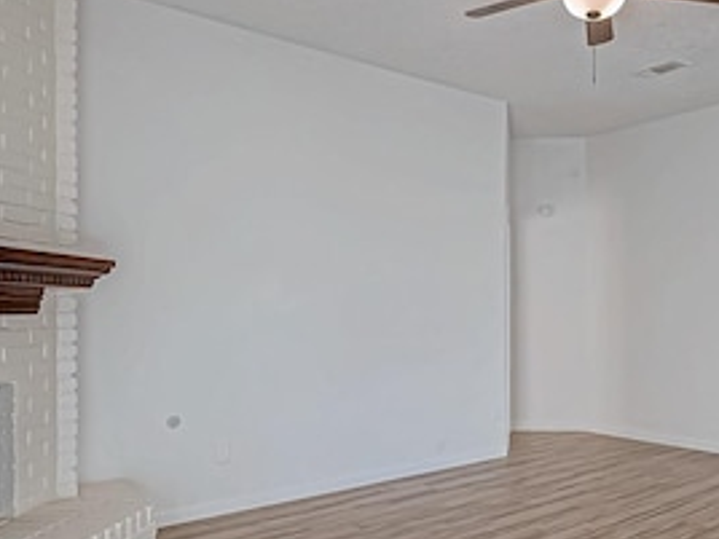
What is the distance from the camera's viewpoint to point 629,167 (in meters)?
6.52

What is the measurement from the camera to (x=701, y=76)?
4.98m

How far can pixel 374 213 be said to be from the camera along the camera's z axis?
512cm

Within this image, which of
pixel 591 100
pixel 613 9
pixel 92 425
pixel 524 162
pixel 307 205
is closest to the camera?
pixel 613 9

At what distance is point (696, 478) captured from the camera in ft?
16.1

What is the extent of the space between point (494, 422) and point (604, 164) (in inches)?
107

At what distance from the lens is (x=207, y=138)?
4.41 metres

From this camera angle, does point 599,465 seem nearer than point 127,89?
No

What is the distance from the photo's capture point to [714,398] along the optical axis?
573 centimetres

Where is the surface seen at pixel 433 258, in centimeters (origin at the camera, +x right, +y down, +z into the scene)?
(58, -8, 543)

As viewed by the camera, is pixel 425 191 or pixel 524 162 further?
pixel 524 162

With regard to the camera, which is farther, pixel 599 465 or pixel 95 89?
pixel 599 465

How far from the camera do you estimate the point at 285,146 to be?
4697 mm

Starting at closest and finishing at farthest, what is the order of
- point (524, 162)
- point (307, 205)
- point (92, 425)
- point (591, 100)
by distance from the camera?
point (92, 425), point (307, 205), point (591, 100), point (524, 162)

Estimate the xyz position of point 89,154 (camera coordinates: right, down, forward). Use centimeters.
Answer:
(-135, -60, 406)

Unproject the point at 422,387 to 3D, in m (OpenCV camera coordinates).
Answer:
(0.49, 0.85, 5.35)

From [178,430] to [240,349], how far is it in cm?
55

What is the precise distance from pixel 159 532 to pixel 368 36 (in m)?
3.03

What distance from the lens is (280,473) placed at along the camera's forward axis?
4644mm

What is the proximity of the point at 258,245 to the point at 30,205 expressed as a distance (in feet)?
4.32

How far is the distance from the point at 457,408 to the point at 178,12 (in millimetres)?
3278

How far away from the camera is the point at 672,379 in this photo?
608 centimetres

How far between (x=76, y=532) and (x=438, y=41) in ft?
10.6
